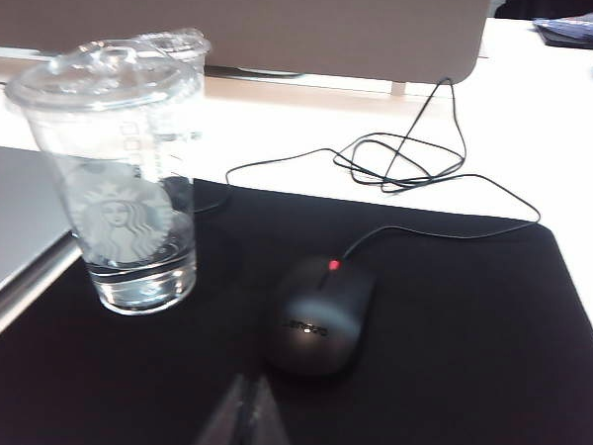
Question: What translation, sideways and vertical only, points the jaws at the cup at x=108, y=108 (cm)? Just the number. Positive means right and down.
Answer: -8.0, -1.7

Question: Would the hand remain short of the cup at x=108, y=108 following a 9.1 centimetres forward move along its axis? Reply YES or NO.
Answer: YES

